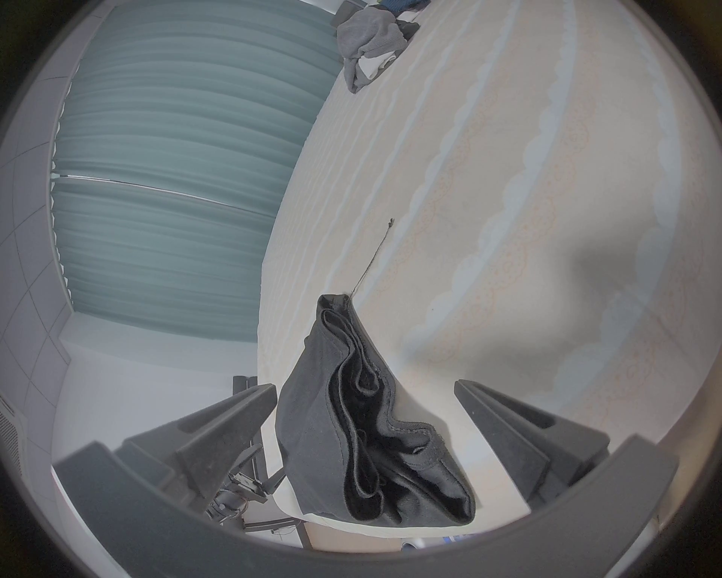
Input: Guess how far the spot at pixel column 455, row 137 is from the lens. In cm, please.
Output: In camera coordinates, the spot at pixel column 455, row 137 has a depth of 12.3cm.
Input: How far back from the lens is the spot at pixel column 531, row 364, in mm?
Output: The spot at pixel column 531, row 364 has a depth from the camera of 70mm.
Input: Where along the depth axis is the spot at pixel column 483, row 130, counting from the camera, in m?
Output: The spot at pixel column 483, row 130 lies at roughly 0.101m from the camera.
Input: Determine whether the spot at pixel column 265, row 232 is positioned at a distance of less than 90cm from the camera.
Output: No.
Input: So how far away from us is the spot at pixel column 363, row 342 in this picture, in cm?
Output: Relative to the camera, the spot at pixel column 363, row 342 sits at a depth of 17.4cm.
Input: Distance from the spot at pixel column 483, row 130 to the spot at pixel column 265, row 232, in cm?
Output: The vector from the spot at pixel column 265, row 232 to the spot at pixel column 483, row 130 has a length of 174.6cm.
